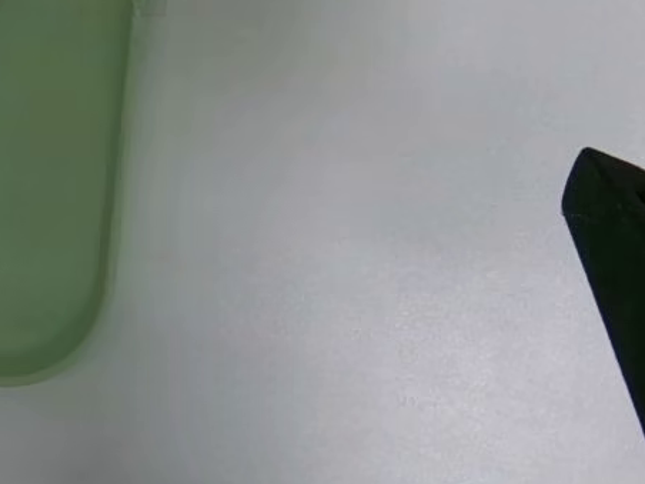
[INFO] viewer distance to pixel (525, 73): 26 centimetres
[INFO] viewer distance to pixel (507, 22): 26 centimetres
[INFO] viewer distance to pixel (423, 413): 28 centimetres
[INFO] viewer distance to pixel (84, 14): 25 centimetres
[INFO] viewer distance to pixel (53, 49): 25 centimetres
